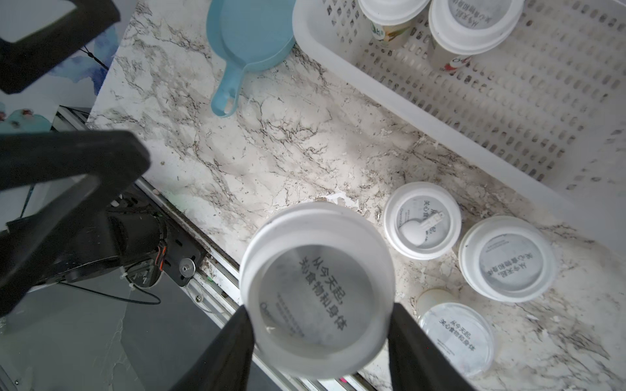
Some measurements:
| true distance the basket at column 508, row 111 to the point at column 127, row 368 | 691 millimeters |
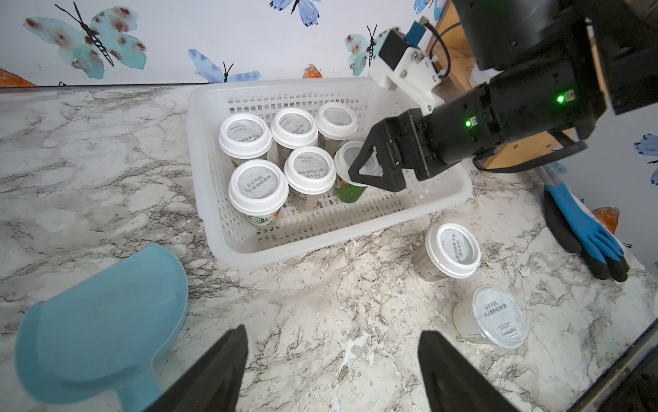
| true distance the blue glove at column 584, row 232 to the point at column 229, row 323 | 654 millimeters |
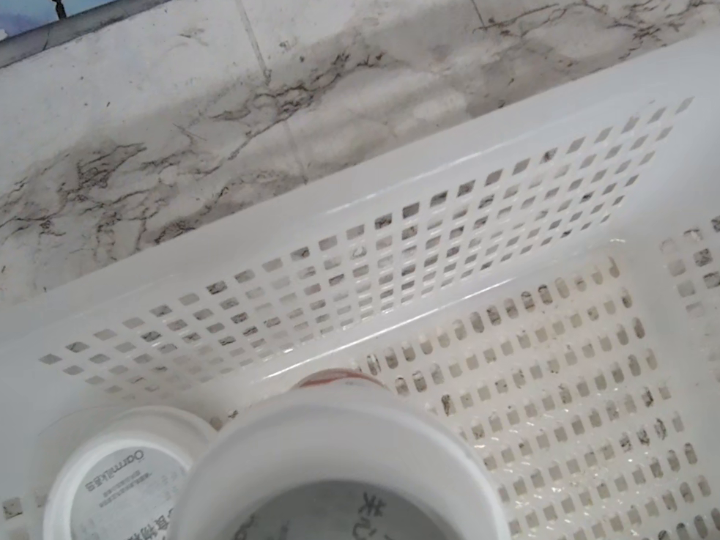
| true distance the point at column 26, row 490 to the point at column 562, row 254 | 255 millimeters |
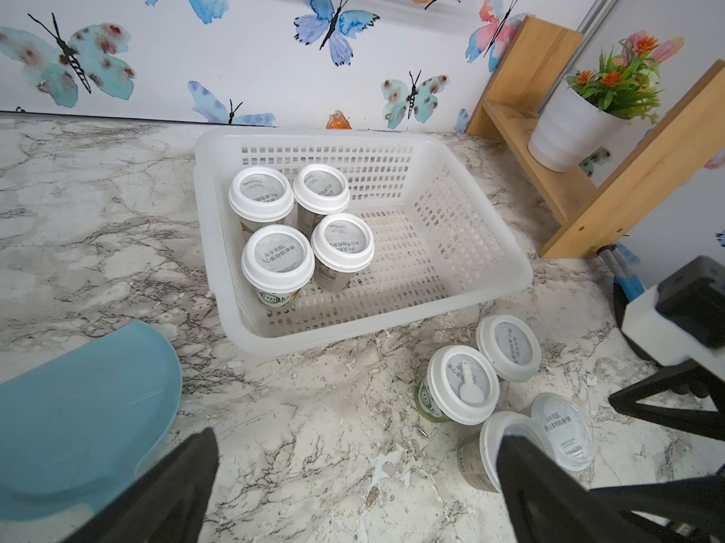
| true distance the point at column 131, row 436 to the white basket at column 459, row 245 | 409 millimeters |
